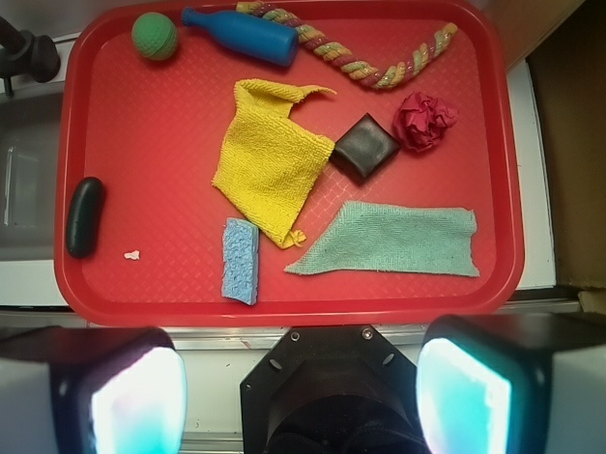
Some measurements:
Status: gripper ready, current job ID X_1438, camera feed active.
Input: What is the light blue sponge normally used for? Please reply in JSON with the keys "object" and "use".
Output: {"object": "sponge", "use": "wiping and scrubbing surfaces or dishes"}
Input: I want to know how far the blue bottle toy near (242, 33) is from the camera. [centimeters]
Output: It's 27 cm away.
Input: From this vantage point, how far off is the red tray near (285, 309) in centimeters?
Output: Roughly 27 cm.
Input: What's the straight distance from the dark green cucumber toy near (83, 216) over to the red tray near (285, 309) in centimeters?
Output: Looks like 19 cm.
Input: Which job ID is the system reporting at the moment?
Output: X_1438
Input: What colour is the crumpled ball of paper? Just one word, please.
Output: Pink
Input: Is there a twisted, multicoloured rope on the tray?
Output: Yes, there is.
Input: camera to the spot at (292, 285) distance pls
[centimeters]
Output: Estimated at 28 cm.
